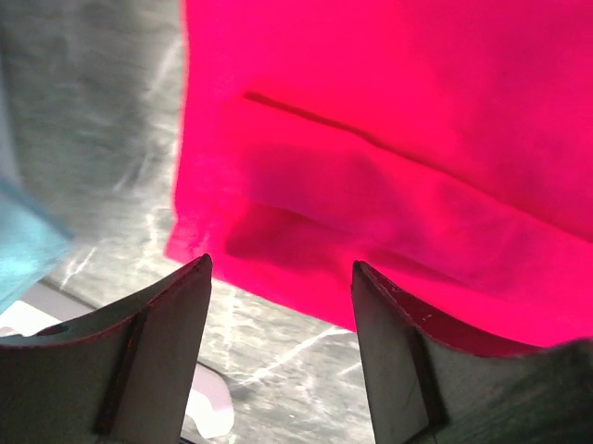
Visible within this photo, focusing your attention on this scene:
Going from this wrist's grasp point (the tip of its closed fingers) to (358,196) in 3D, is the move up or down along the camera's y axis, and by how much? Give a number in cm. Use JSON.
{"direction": "up", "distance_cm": 2.9}

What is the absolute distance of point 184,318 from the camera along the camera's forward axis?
11.6 centimetres

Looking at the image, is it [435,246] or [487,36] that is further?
[435,246]

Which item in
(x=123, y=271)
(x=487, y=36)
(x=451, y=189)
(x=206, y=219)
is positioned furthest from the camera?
(x=123, y=271)

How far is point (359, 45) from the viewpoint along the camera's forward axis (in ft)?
0.382

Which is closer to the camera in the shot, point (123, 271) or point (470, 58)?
point (470, 58)

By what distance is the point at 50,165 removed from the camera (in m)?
0.181

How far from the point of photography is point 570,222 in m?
0.130

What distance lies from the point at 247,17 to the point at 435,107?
0.230ft

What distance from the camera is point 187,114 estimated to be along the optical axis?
146 mm

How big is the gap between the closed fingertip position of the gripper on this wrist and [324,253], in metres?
0.023

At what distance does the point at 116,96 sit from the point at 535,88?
154 millimetres

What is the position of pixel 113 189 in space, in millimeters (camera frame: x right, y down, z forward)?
(-90, -18, 179)

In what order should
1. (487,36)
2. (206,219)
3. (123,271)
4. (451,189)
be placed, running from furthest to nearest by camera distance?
1. (123,271)
2. (206,219)
3. (451,189)
4. (487,36)

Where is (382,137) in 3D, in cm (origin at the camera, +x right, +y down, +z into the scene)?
(3.1, -3.1, 13.1)

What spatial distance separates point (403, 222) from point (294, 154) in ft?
0.166

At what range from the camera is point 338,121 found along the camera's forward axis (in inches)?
5.18

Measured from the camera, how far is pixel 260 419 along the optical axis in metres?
0.272

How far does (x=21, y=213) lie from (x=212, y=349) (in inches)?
5.98

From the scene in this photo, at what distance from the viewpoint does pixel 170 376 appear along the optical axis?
0.338 feet

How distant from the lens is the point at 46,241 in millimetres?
125

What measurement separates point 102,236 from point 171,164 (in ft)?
0.241

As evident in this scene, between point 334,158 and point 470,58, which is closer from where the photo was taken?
point 470,58

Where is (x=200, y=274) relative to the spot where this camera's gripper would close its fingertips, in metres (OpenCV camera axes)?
(-0.029, 0.001, -0.017)

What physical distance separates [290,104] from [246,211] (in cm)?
5.1

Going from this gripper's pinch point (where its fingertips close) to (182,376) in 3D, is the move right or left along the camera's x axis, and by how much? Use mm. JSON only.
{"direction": "left", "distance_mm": 30}

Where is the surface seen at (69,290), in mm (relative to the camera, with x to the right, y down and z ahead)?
(-151, 45, 240)
